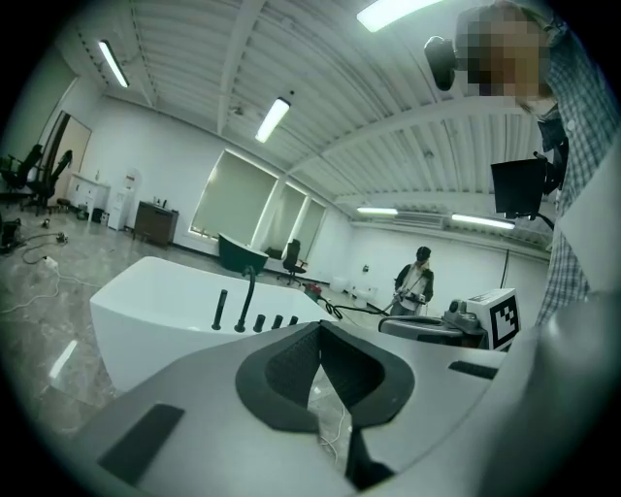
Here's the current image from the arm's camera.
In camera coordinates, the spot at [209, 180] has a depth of 9.5 feet.
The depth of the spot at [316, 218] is 15.6 feet.
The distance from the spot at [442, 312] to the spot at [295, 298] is 12.2 feet.
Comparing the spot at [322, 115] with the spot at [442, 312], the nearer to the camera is the spot at [322, 115].
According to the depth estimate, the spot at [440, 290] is 9.8 feet from the camera.
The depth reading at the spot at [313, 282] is 16.0 feet.
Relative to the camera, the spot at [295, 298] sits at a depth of 5.2 feet.
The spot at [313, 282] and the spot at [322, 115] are 14.6 feet apart.
